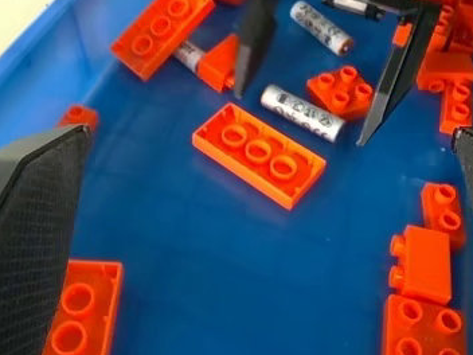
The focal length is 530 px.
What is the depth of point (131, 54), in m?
0.297
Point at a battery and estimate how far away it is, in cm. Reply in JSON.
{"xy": [294, 108], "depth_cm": 27.0}
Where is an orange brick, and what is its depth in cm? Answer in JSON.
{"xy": [422, 332], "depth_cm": 20.1}
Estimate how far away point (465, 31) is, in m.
0.319
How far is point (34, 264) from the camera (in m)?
0.074
